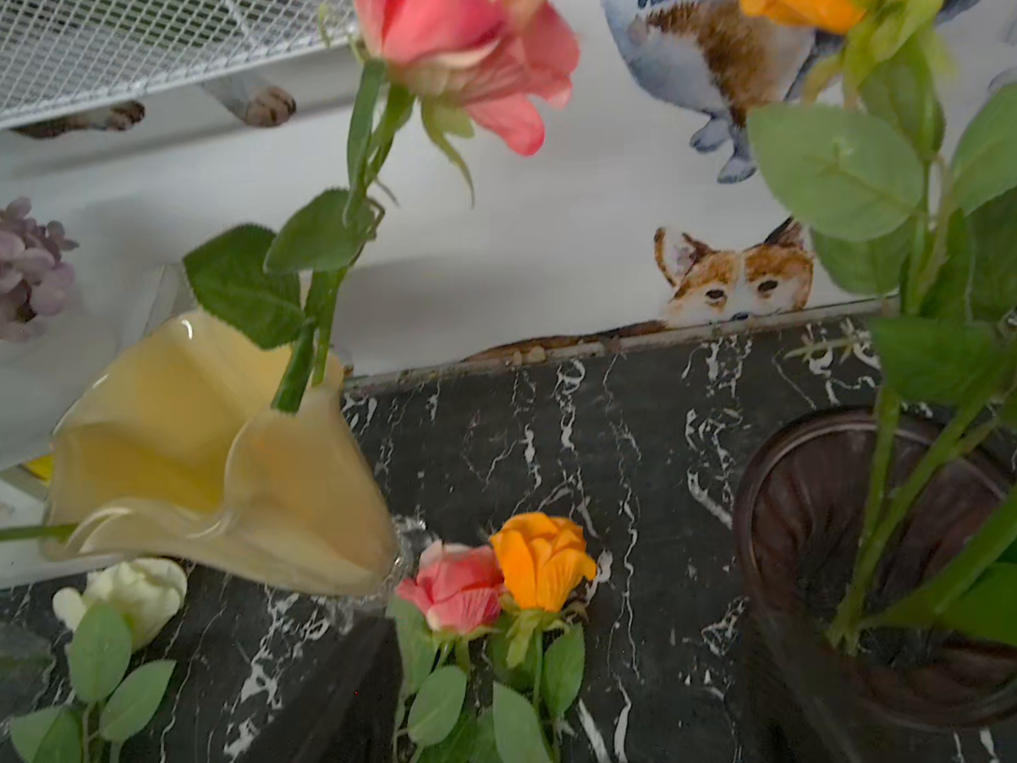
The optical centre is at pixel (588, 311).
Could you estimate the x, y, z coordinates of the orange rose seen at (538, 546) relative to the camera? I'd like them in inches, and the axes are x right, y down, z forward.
(-0.9, 5.6, 14.9)
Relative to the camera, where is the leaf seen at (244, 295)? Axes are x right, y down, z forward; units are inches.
(-4.2, -0.3, 7.3)
